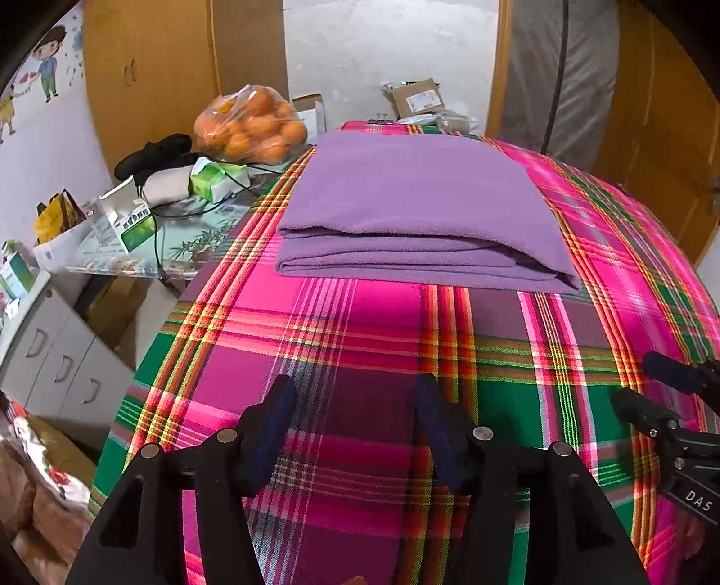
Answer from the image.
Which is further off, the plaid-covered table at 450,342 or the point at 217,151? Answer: The point at 217,151.
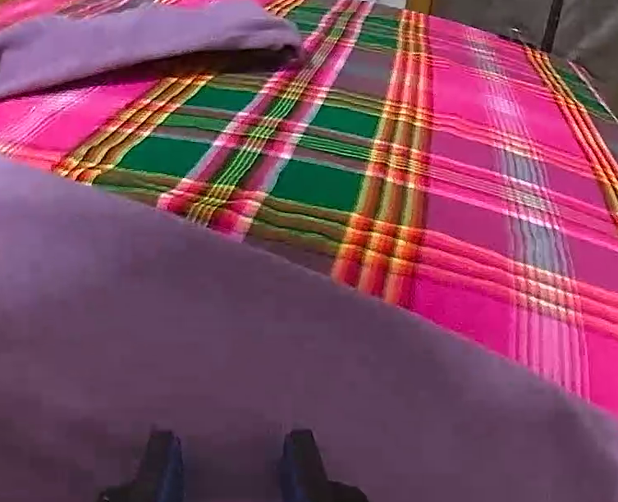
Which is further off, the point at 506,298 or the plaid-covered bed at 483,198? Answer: The plaid-covered bed at 483,198.
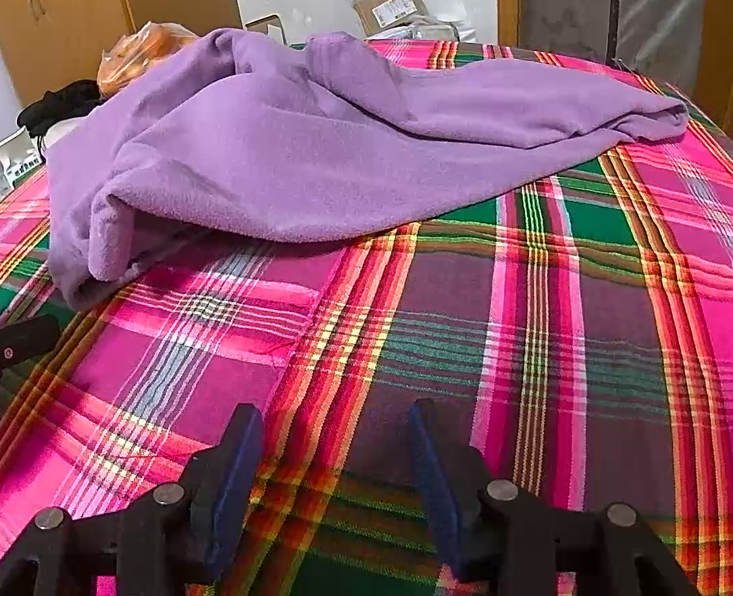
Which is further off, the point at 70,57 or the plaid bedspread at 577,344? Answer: The point at 70,57.
